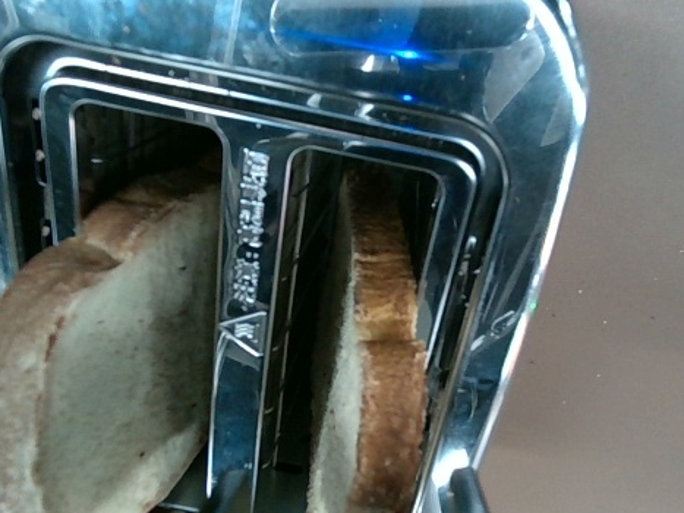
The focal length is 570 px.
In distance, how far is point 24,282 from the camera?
0.131 metres

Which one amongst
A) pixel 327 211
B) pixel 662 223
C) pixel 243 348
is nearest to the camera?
pixel 243 348

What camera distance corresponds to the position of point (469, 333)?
0.143 m

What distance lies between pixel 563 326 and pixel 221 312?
25.5 centimetres

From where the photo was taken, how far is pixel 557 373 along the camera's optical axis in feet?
1.167

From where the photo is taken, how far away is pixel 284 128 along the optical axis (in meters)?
0.127

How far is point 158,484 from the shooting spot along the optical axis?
18.5 cm

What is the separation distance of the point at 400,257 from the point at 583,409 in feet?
0.921

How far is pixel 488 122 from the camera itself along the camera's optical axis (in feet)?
0.394

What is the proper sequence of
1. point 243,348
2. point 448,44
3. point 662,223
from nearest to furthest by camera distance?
point 448,44
point 243,348
point 662,223

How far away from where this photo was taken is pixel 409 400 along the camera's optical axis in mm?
124

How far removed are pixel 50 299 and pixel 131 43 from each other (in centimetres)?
5.8

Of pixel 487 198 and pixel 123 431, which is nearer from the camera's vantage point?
pixel 487 198

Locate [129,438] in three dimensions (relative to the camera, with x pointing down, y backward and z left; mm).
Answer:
(51, -161, 59)

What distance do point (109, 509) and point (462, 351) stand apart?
108mm

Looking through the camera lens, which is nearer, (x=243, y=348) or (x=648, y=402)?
(x=243, y=348)

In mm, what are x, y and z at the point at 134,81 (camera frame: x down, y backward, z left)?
(-38, -129, 45)

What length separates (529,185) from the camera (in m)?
0.125

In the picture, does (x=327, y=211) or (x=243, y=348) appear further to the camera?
(x=327, y=211)

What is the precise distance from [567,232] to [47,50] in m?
0.271

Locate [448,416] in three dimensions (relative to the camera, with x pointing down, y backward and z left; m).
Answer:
(0.045, -0.156, -0.030)

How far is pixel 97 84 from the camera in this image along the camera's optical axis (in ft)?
0.433

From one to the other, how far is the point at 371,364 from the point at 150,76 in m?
0.079
